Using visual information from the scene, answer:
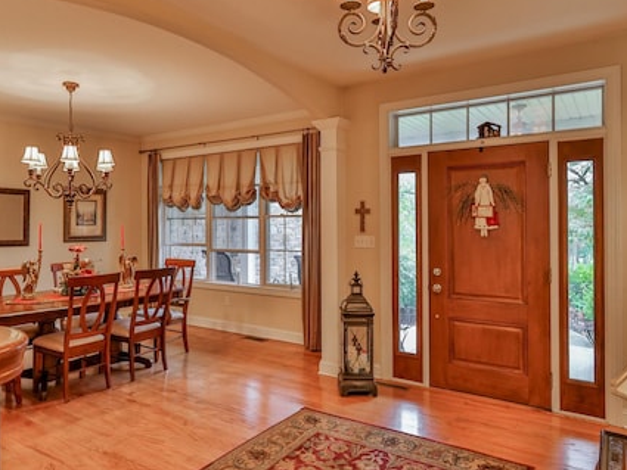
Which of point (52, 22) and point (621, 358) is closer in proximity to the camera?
point (52, 22)

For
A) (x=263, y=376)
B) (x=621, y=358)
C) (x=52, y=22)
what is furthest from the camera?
(x=263, y=376)

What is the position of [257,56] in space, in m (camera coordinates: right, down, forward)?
(-0.43, -1.35, 3.42)

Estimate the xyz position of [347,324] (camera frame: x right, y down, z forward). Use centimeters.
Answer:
(27, 75, 394)

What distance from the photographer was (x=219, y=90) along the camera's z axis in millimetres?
4432

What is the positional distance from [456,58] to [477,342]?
90.6 inches

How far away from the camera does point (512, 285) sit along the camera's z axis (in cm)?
375

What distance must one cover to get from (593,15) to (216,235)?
15.3 feet

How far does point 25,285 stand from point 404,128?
142 inches

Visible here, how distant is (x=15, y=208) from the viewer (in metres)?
5.22

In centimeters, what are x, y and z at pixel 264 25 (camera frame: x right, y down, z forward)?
(-33, -142, 306)

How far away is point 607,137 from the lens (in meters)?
3.38

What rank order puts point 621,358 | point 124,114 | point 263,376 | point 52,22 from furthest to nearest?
1. point 124,114
2. point 263,376
3. point 621,358
4. point 52,22

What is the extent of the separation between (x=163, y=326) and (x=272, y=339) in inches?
64.6

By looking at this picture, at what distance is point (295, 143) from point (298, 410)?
302cm

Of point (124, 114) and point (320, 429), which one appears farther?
point (124, 114)

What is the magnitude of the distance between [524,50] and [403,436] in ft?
9.72

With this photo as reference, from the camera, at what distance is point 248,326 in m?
5.89

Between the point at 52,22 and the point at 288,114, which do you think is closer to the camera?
the point at 52,22

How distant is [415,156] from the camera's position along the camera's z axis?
4.10 meters

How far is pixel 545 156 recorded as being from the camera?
11.8 ft

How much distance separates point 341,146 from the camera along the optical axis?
433 centimetres

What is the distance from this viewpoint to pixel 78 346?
11.8ft
